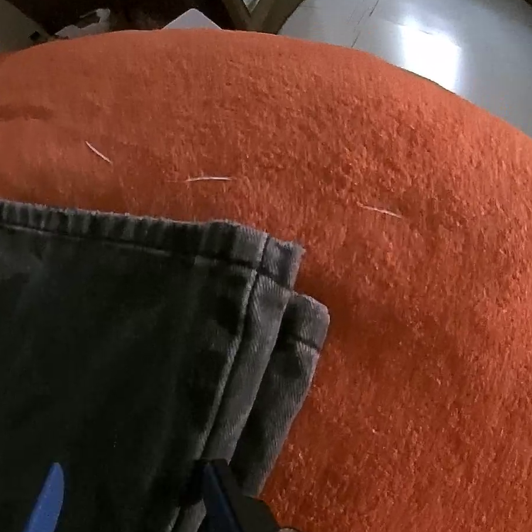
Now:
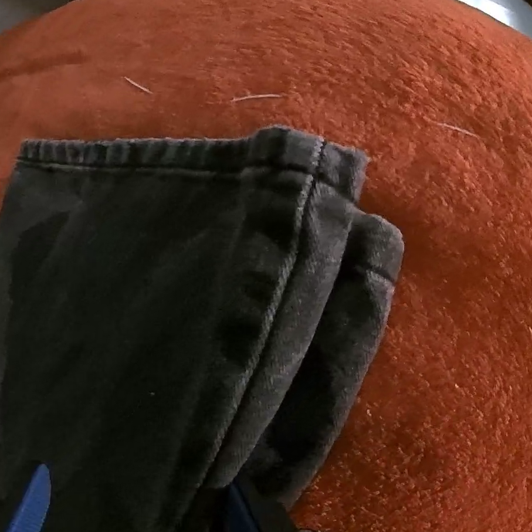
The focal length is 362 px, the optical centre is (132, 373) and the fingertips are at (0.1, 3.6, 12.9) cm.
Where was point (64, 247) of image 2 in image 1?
[27, 305]
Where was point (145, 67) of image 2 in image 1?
[107, 134]
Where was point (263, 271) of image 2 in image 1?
[215, 351]
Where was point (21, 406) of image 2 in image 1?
out of view
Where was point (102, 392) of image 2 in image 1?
[74, 446]
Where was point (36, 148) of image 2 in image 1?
out of view
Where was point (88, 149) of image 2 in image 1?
[51, 215]
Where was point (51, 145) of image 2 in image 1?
[15, 207]
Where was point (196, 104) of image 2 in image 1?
[154, 180]
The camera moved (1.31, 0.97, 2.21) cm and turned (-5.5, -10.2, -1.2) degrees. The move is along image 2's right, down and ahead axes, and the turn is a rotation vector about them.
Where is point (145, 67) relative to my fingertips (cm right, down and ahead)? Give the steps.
In image 1: (107, 134)
Lens distortion: too large to triangulate
Depth by eye ≈ 15.9 cm
Right of the camera ≈ 0.8 cm
Down from the camera ≈ -18.4 cm
Offset = (right, down, depth) − fingertips = (0.8, -18.4, 15.9) − (0.1, 3.6, 12.9) = (0.7, -22.0, 3.0) cm
Would closing now pinch that exact spot? no
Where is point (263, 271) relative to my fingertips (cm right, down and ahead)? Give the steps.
In image 1: (215, 351)
Lens distortion: too large to triangulate
Depth by eye ≈ 9.8 cm
Right of the camera ≈ 3.9 cm
Down from the camera ≈ -3.0 cm
Offset = (right, down, depth) − fingertips = (3.9, -3.0, 9.8) − (0.1, 3.6, 12.9) = (3.8, -6.6, -3.1) cm
Would closing now pinch that exact spot? no
